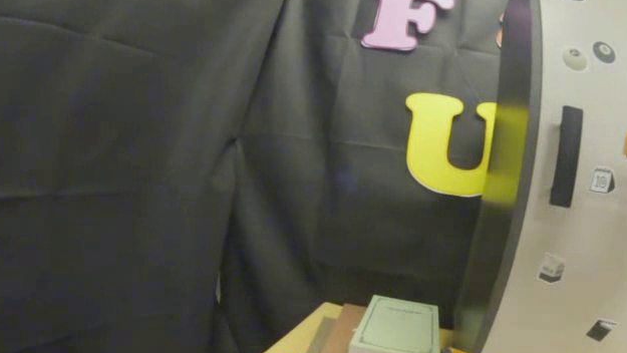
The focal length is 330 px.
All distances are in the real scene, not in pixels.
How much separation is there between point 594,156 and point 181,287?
117.4 centimetres

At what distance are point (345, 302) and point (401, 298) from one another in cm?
20.2

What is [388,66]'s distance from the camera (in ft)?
3.465

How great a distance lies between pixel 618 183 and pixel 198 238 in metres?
1.141

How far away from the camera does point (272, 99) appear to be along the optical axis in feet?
3.821

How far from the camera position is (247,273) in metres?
1.161

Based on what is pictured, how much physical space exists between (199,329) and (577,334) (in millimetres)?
1154

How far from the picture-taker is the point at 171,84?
0.887 metres

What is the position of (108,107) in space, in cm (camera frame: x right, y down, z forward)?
(-56.8, -21.8, 73.1)

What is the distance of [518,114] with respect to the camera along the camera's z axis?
1.539ft

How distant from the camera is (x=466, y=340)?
0.467 meters

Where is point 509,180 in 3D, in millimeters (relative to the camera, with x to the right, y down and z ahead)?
(329, 2, 471)

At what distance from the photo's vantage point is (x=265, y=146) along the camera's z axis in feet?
3.814

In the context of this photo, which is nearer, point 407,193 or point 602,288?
point 602,288

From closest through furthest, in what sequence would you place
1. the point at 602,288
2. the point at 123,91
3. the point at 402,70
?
the point at 602,288 < the point at 123,91 < the point at 402,70

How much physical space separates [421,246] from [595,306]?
2.123 ft

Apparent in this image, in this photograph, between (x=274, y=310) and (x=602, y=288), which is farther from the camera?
(x=274, y=310)

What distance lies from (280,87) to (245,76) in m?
0.144

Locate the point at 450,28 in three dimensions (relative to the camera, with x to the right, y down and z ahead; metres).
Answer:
(0.482, -0.644, 1.004)

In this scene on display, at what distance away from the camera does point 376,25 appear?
1.116m

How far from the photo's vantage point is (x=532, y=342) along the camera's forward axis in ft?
1.172

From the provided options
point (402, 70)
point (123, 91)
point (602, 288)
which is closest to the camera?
point (602, 288)

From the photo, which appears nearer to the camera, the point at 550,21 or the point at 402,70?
the point at 550,21
